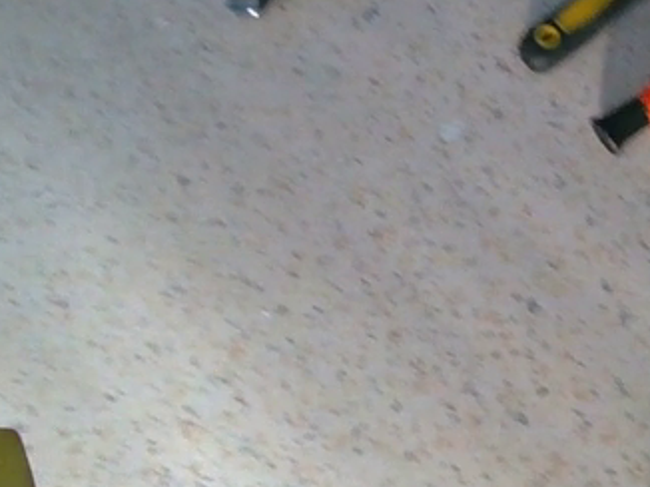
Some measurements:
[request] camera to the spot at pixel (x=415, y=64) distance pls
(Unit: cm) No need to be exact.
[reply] Approximately 30 centimetres.
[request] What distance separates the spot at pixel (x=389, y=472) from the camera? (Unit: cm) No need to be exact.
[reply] It's roughly 28 centimetres from the lens.
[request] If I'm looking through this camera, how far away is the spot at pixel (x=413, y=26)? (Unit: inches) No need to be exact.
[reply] 12 inches from the camera.
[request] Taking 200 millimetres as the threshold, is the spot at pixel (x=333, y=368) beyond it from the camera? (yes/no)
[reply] yes
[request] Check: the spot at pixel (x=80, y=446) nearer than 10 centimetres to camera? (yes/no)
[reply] no
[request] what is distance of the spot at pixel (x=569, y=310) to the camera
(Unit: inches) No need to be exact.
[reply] I'd say 11 inches.
